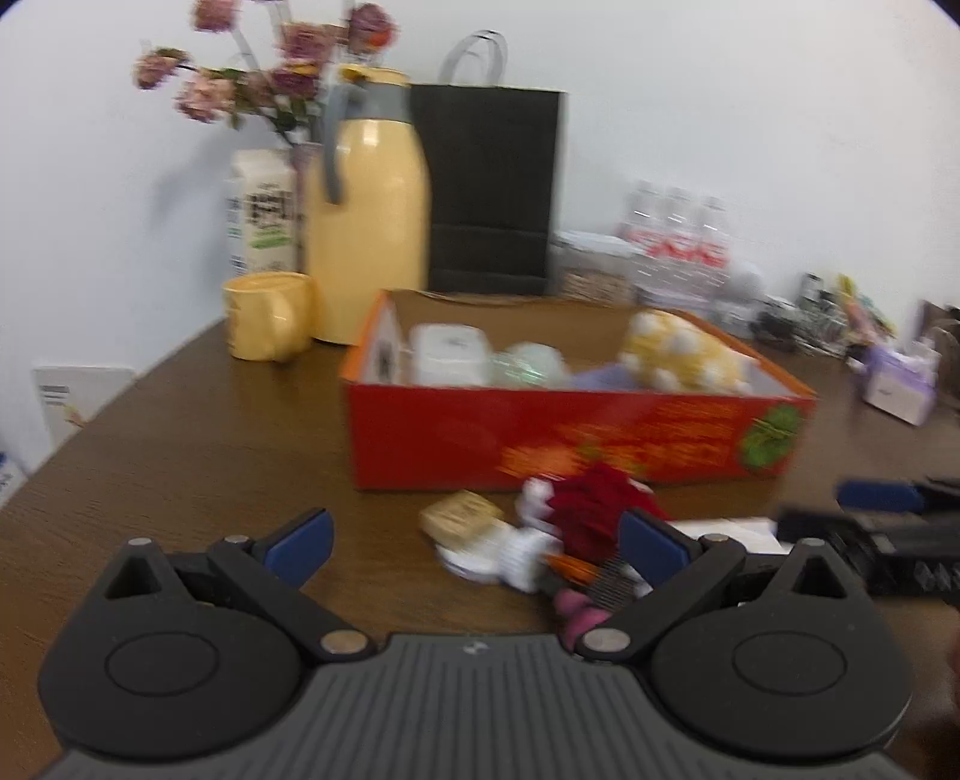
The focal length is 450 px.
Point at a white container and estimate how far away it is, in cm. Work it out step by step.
Pixel: (451, 356)
Edge pixels: (412, 355), (490, 355)
Size in the image = 490 - 412 = 78 px
Physical size ~ 4.5 cm
Depth = focal length * physical size / size in the image = 450 * 4.5 / 78 = 26.0 cm
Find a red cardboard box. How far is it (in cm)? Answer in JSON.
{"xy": [411, 437], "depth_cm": 24.1}
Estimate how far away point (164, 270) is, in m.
0.669
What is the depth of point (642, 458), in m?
0.266
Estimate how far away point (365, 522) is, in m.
0.238
